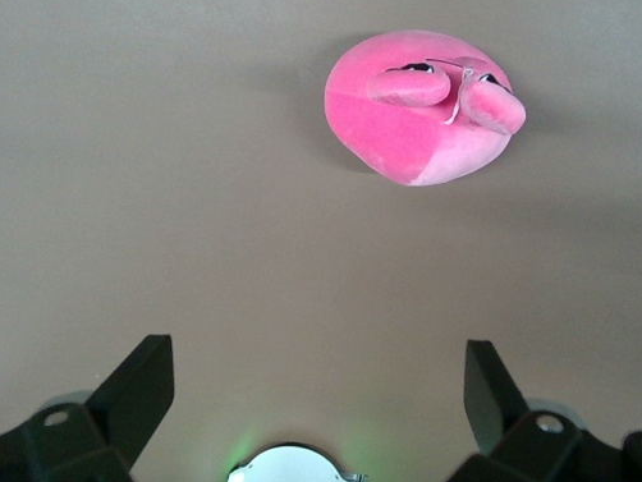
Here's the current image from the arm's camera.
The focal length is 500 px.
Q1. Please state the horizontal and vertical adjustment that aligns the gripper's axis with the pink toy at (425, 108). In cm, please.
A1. The gripper should go 6.9 cm to the right and 10.1 cm up.

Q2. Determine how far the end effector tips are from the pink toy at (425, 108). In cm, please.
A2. I estimate 26.5 cm.

